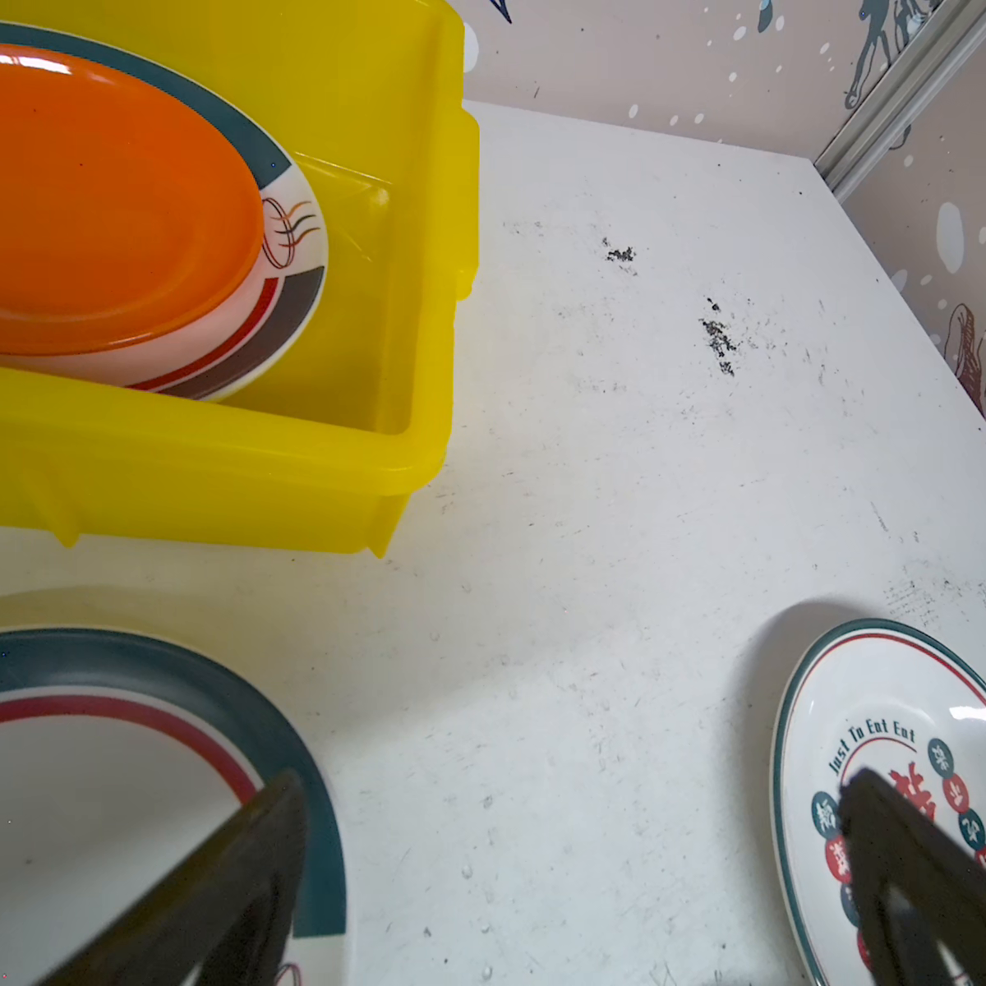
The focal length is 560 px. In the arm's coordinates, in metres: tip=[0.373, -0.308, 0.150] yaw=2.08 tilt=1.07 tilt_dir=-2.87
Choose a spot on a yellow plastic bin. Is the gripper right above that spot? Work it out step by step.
Yellow plastic bin: at (298, 463)
Spot straight below the gripper: (415, 830)
Offset right in the picture ≈ -0.058 m
Offset up in the picture ≈ 0.073 m
Picture right, in the arm's axes = (cos(yaw), sin(yaw)) = (cos(2.08), sin(2.08)) = (-0.487, 0.873)
Picture up, in the arm's axes = (-sin(yaw), cos(yaw)) = (-0.873, -0.487)
Move = offset right × picture right + offset up × picture up = -0.058 × (-0.487, 0.873) + 0.073 × (-0.873, -0.487) = (-0.035, -0.086) m
New position = tip + move = (0.373, -0.308) + (-0.035, -0.086) = (0.338, -0.394) m
Distance to move = √((-0.035)² + (-0.086)²) = 0.093 m
Lined up (within 0.02 m)? 0.093 ≥ 0.02, so no
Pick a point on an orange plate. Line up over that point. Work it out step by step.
Orange plate: at (25, 207)
Spot straight below the gripper: (415, 830)
Offset right in the picture ≈ -0.181 m
Offset up in the picture ≈ 0.189 m
Picture right, in the arm's axes = (cos(yaw), sin(yaw)) = (cos(2.08), sin(2.08)) = (-0.487, 0.873)
Picture up, in the arm's axes = (-sin(yaw), cos(yaw)) = (-0.873, -0.487)
Move = offset right × picture right + offset up × picture up = -0.181 × (-0.487, 0.873) + 0.189 × (-0.873, -0.487) = (-0.077, -0.250) m
New position = tip + move = (0.373, -0.308) + (-0.077, -0.250) = (0.296, -0.558) m
Distance to move = √((-0.077)² + (-0.250)²) = 0.262 m
Already lined up (within 0.02 m)? 0.262 ≥ 0.02, so no
